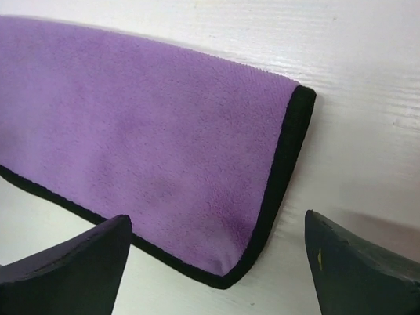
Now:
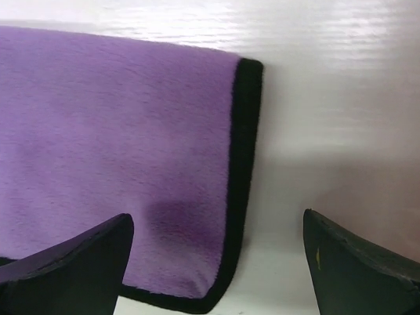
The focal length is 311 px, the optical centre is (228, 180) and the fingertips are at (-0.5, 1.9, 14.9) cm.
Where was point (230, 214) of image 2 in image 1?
[263, 207]
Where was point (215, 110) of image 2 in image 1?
[271, 118]
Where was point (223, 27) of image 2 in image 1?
[292, 63]
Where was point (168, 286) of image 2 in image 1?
[198, 260]
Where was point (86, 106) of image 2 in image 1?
[177, 101]
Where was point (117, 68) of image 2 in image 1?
[207, 76]
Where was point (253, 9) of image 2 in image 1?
[319, 54]
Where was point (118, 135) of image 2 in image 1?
[194, 127]
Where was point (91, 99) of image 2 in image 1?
[182, 96]
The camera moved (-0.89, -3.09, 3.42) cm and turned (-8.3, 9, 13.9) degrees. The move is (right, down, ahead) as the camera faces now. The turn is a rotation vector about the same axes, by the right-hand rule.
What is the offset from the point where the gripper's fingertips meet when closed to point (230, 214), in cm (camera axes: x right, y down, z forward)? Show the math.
Match in image 1: (263, 207)
Lens distortion: small
Without the rotation = (263, 207) rotated by (8.3, -9, -13.9) degrees = (214, 159)
Shift in y = 159 - 214 = -55 px
Pixels from centre = 159 - 180 = -21 px
Depth = (focal length · move down - pixels from centre · move ahead) / shift = (311 · (-3.09) - (-21) · 3.42) / (-55) = (-960.99 - (-71.82)) / (-55) = -889.17 / (-55) = 16.2 cm
Right of the camera = (x - centre x) · depth / focal length = (230 - 228) · 16.2 / 311 = 0.1 cm
Down from the camera = (y - centre y) · depth / focal length = (214 - 180) · 16.2 / 311 = 1.8 cm
Offset = (right, down, depth) - fingertips = (0.1, 1.8, 16.2) - (-0.5, 1.9, 14.9) = (0.6, -0.1, 1.3) cm
Would the fingertips close on that exact spot? maybe
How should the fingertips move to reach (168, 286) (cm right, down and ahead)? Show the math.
Match in image 1: (198, 260)
Lens distortion: small
Without the rotation = (198, 260) rotated by (8.3, -9, -13.9) degrees = (164, 226)
Shift in y = 226 - 286 = -60 px
Pixels from centre = 226 - 180 = 46 px
Depth = (focal length · move down - pixels from centre · move ahead) / shift = (311 · (-3.09) - 46 · 3.42) / (-60) = (-960.99 - 157.32) / (-60) = -1118.31 / (-60) = 18.6 cm
Right of the camera = (x - centre x) · depth / focal length = (168 - 228) · 18.6 / 311 = -3.6 cm
Down from the camera = (y - centre y) · depth / focal length = (286 - 180) · 18.6 / 311 = 6.3 cm
Offset = (right, down, depth) - fingertips = (-3.6, 6.3, 18.6) - (-0.5, 1.9, 14.9) = (-3.1, 4.4, 3.7) cm
Would the fingertips close on that exact spot? no
